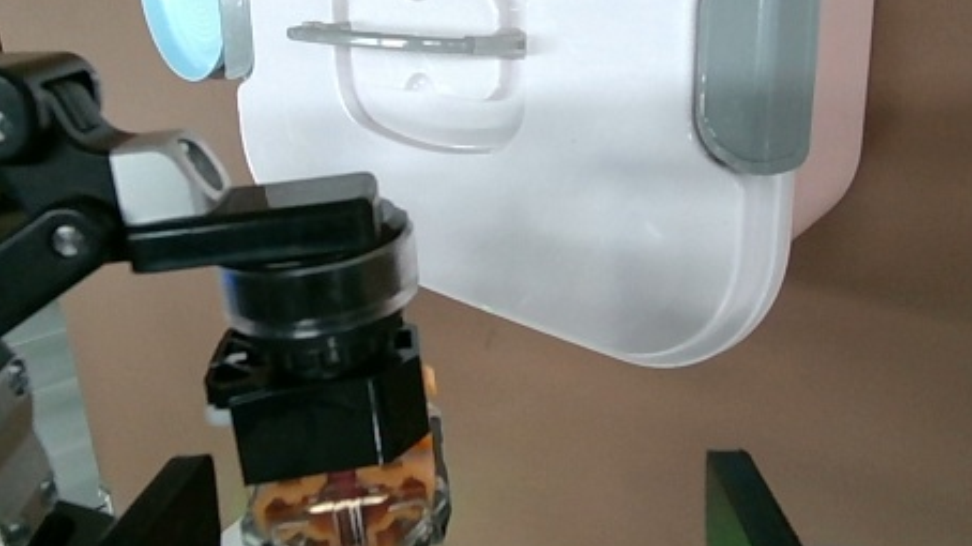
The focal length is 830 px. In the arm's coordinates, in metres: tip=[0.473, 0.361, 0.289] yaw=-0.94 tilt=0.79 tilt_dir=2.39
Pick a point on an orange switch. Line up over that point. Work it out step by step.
Orange switch: pixel (330, 452)
Going straight down, the gripper lands at: (462, 467)
Gap right in the picture ≈ 0.005 m (measured parallel to the ground, though from here the point appears left of the landing spot)
Gap up in the picture ≈ 0.020 m
Picture right, in the arm's axes = (cos(yaw), sin(yaw)) = (cos(-0.94), sin(-0.94)) = (0.590, -0.808)
Picture up, in the arm's axes = (-sin(yaw), cos(yaw)) = (0.808, 0.590)
Move = gap right × picture right + gap up × picture up = 0.005 × (0.590, -0.808) + 0.020 × (0.808, 0.590) = (0.019, 0.008) m
Target = tip + move = (0.473, 0.361) + (0.019, 0.008) = (0.492, 0.369) m
Length of the move = √(0.019² + 0.008²) = 0.021 m
Lined up before moving (within 0.02 m)? 0.021 ≥ 0.02, so no
